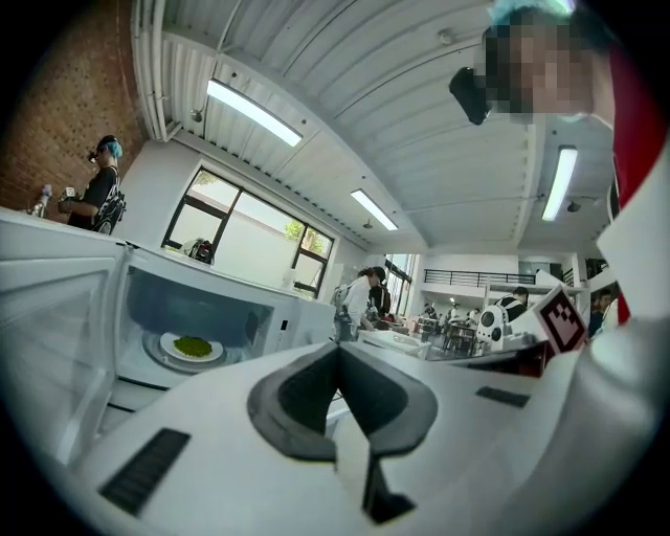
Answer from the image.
camera-to-pixel (x=220, y=211) distance (meters) = 2.3
pixel (x=248, y=237) camera range (meters) = 2.6
direct distance pixel (x=213, y=164)–pixel (x=220, y=211) (meters) = 0.8
est. distance pixel (x=233, y=195) to pixel (x=257, y=142) (meters) = 1.1
more distant: pixel (x=233, y=195) or pixel (x=213, y=164) = pixel (x=233, y=195)
distance from camera to pixel (x=246, y=131) (meters) = 1.5
pixel (x=282, y=235) to pixel (x=246, y=131) straight line (meters) = 1.9
depth at pixel (x=282, y=235) (meters) = 3.0
